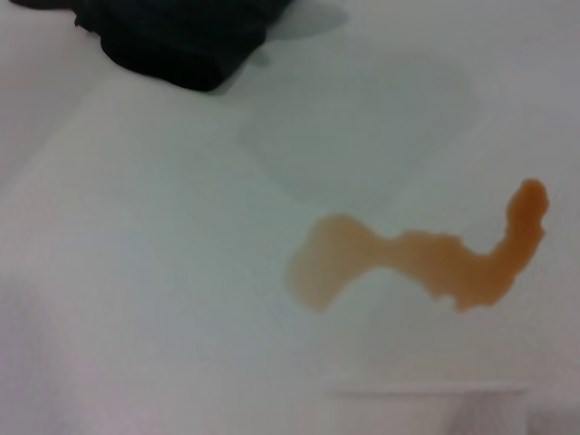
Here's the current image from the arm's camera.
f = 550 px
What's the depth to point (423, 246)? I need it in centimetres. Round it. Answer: 25 cm
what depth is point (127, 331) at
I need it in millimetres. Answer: 237 mm
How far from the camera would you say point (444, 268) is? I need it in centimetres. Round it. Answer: 25 cm
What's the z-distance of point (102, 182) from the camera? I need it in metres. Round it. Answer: 0.27 m
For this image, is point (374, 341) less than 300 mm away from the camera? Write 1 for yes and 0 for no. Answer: 1
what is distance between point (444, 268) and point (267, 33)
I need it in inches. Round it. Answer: 6 in
